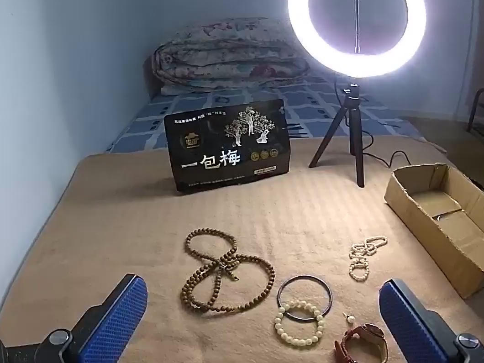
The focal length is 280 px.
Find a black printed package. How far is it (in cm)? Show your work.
Location: (229, 144)
Opposite edges: (169, 155), (289, 135)
Apparent size = √((289 - 169)² + (155 - 135)²) = 122 px
Actual size ≈ 23.7 cm
Depth = focal length × actual size / apparent size = 280 × 23.7 / 122 = 54.4 cm
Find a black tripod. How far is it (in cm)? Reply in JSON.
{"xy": [355, 15], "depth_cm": 41.1}
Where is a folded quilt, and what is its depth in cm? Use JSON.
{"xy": [228, 52], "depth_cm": 111.1}
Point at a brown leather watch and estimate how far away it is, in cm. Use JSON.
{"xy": [363, 349], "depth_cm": 27.9}
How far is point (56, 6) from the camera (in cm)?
41.7
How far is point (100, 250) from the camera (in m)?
0.411
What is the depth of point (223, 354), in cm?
28.4
